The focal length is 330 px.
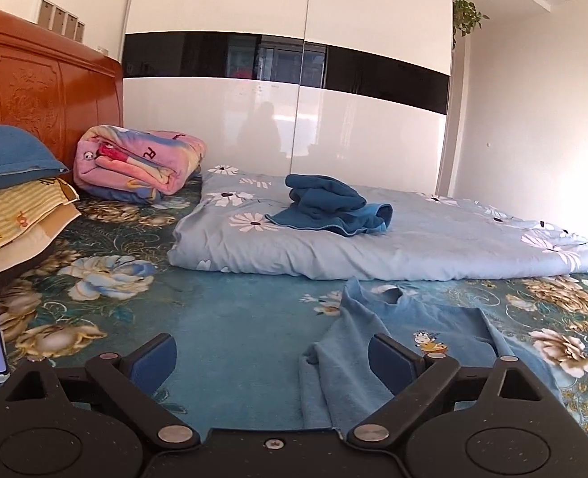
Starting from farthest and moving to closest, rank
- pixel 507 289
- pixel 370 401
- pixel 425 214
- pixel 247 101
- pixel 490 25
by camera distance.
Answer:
pixel 490 25 → pixel 247 101 → pixel 425 214 → pixel 507 289 → pixel 370 401

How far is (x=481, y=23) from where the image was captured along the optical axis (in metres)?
2.681

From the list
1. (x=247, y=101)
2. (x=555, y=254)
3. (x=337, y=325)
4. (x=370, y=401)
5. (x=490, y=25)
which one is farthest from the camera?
(x=490, y=25)

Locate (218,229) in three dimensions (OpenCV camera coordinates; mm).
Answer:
(-146, -19, 642)

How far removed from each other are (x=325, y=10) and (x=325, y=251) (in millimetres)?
1758

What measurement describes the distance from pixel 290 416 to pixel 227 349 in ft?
0.441

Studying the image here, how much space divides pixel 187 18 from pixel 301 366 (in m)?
1.978

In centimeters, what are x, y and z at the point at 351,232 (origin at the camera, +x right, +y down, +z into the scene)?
(13.4, -1.7, 77.0)

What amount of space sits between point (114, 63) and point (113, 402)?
172.5 centimetres

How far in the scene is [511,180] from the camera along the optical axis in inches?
104.70

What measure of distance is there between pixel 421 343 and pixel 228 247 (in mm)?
367

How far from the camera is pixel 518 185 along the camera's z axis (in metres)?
2.552

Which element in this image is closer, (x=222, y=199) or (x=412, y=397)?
(x=412, y=397)

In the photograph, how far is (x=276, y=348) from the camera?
42.3cm

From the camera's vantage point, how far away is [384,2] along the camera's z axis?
5.568 ft

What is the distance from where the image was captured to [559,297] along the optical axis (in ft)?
2.121

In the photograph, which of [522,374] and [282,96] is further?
[282,96]

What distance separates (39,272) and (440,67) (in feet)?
7.757

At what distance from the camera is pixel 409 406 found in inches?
2.67

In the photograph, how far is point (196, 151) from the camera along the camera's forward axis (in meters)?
1.355

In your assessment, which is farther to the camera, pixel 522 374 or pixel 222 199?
pixel 222 199

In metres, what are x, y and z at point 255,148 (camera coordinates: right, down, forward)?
(-0.218, -0.525, 1.885)

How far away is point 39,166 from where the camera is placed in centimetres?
47.1
